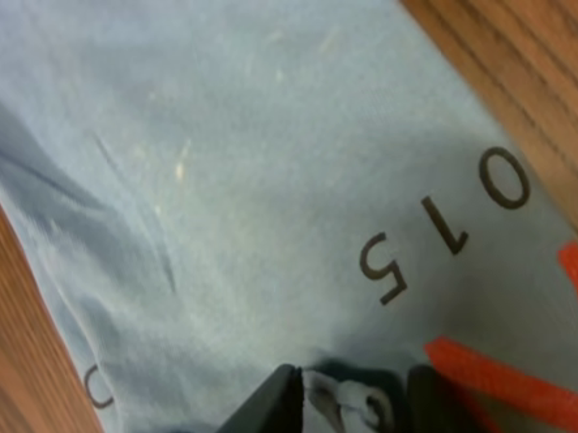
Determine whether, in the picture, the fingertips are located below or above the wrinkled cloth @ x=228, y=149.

Below

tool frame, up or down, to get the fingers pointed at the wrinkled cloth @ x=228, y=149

Up

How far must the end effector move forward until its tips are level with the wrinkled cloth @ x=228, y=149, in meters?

Approx. 0.037 m

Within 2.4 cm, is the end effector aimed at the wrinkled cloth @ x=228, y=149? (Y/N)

N

